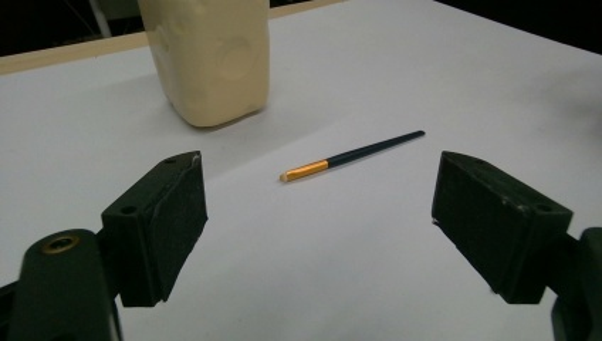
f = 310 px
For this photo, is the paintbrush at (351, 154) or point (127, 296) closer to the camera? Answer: Point (127, 296).
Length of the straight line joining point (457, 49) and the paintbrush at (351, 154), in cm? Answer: 34.6 cm.
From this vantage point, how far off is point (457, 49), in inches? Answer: 19.0 in.
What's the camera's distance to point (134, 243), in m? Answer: 0.068 m.
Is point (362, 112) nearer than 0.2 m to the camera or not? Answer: No.
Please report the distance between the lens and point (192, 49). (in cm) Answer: 21.7 cm.
